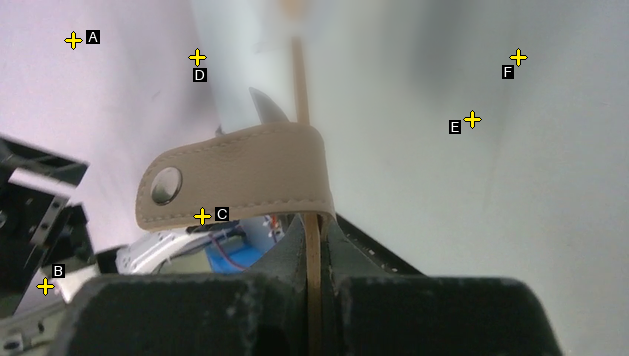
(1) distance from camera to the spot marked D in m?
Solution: 0.755m
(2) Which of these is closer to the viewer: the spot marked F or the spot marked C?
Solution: The spot marked C
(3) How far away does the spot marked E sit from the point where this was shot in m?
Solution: 0.204m
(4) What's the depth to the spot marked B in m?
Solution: 0.751m
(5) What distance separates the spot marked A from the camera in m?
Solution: 0.625m
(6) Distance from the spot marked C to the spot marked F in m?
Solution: 0.178m
